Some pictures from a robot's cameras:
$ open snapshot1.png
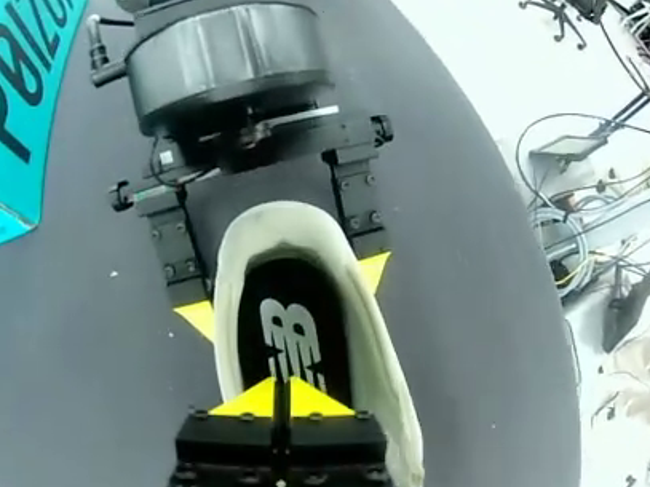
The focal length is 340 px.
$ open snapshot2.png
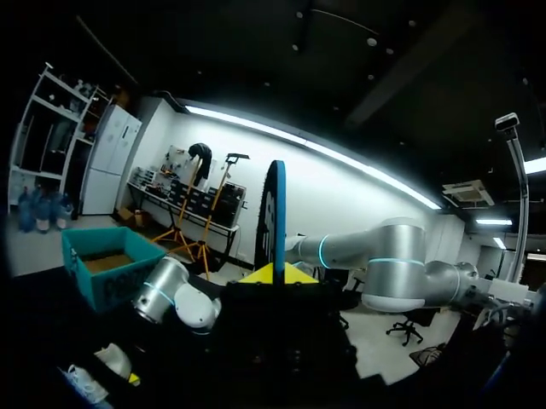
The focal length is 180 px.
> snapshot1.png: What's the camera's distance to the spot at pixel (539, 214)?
873 mm
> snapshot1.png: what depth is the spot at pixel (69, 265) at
202 mm
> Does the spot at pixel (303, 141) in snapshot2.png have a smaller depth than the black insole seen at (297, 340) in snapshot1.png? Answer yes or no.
No
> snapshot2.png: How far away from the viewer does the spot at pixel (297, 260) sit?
554 mm
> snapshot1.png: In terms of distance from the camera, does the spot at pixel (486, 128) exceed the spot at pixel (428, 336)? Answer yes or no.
Yes
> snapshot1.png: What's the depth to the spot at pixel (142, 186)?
146 mm
